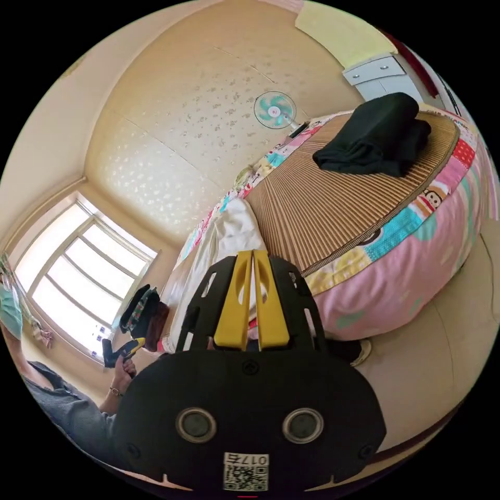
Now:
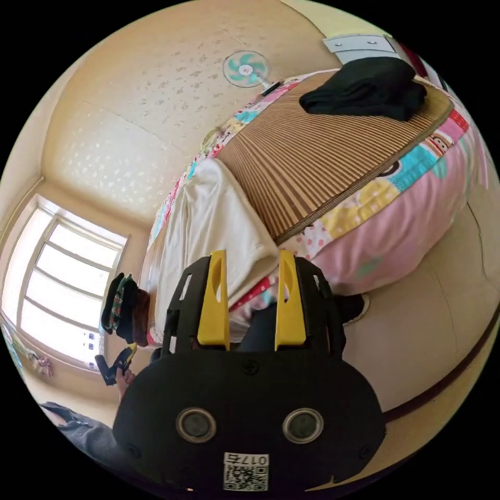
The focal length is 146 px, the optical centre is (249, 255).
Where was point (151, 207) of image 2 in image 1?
[185, 229]
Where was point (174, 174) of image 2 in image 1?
[209, 204]
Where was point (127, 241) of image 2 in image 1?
[157, 256]
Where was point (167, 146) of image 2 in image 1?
[204, 178]
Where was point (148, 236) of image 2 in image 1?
[177, 255]
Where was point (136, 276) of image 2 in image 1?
[160, 289]
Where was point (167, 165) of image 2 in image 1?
[202, 194]
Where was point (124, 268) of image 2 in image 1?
[150, 279]
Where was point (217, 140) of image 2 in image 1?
[248, 179]
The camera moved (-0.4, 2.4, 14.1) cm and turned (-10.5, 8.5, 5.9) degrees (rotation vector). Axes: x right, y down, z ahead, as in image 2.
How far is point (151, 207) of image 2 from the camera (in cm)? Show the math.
In image 1: (185, 229)
Lens distortion: too large to triangulate
Depth ≈ 179.5 cm
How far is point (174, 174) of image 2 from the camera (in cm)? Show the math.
In image 1: (209, 204)
Lens distortion: too large to triangulate
Depth ≈ 149.7 cm
